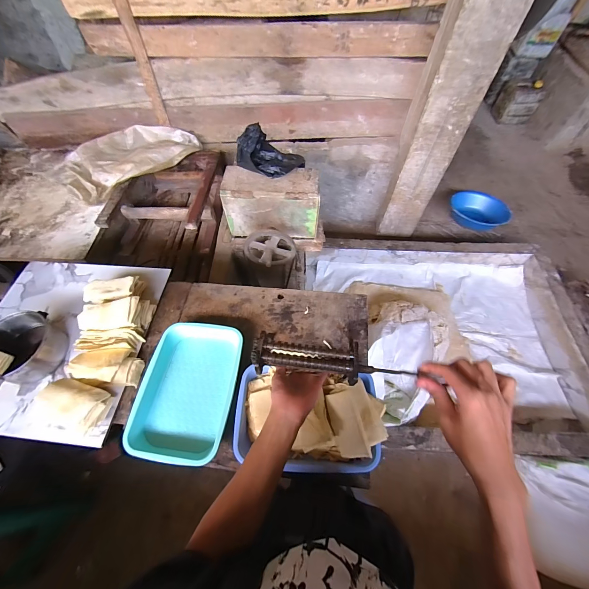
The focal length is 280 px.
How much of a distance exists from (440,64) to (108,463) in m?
2.239

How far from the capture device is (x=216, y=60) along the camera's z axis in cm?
130.8

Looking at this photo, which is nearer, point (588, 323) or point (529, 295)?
point (588, 323)

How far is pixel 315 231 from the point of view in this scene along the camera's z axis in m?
1.122

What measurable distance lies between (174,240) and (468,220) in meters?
2.001

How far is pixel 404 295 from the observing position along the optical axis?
1691mm

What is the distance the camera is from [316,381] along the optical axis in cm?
48.2

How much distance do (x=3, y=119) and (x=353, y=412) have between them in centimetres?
225.9

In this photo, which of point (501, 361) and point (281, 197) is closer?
point (281, 197)

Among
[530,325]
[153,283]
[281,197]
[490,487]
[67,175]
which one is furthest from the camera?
[530,325]

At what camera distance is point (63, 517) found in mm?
1135

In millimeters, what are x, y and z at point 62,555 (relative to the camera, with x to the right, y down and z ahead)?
(-928, 1044, 1109)

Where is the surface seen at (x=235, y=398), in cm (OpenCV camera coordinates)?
(-13.5, 23.8, 63.7)

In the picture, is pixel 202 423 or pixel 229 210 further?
pixel 229 210

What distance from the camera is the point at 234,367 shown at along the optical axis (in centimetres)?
66.8

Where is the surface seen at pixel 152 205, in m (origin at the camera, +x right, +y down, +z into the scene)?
(-0.813, -0.514, 1.594)

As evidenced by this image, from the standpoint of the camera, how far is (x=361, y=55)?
1290mm

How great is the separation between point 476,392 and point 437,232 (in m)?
1.956

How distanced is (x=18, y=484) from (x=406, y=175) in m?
2.205

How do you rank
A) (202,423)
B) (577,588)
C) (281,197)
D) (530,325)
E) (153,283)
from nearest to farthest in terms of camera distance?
1. (202,423)
2. (153,283)
3. (281,197)
4. (577,588)
5. (530,325)

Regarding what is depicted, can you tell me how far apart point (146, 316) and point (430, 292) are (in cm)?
153.5

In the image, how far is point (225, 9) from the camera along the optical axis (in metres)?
1.152

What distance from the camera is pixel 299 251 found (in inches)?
46.58
